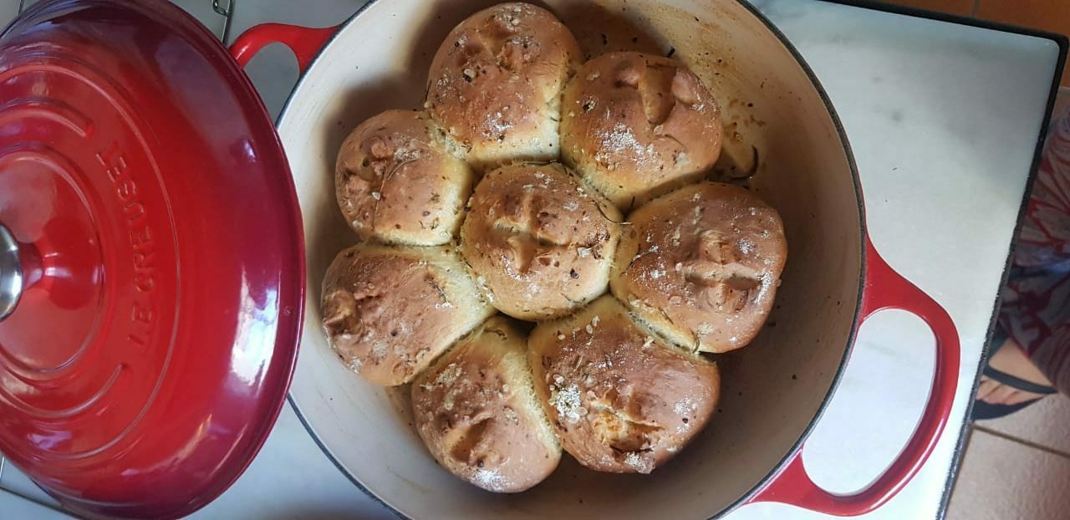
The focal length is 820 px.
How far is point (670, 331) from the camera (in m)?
0.410
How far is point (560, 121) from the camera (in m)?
0.432
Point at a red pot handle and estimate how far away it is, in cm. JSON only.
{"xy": [283, 37], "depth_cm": 42.3}
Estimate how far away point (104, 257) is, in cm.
32.0
